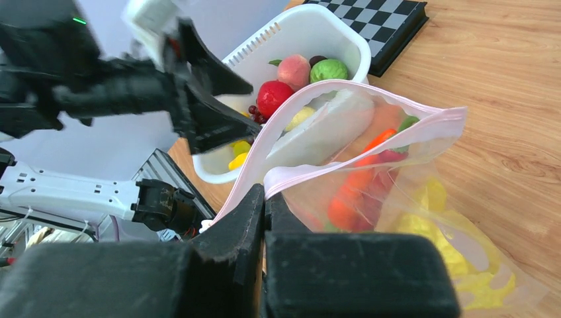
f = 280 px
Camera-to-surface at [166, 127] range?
83.4 cm
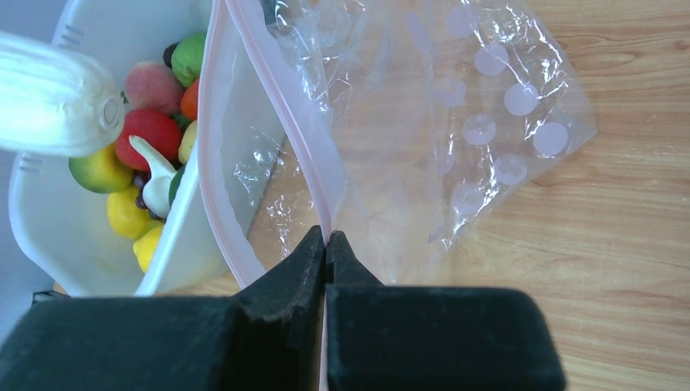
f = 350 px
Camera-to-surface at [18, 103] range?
23.7 cm
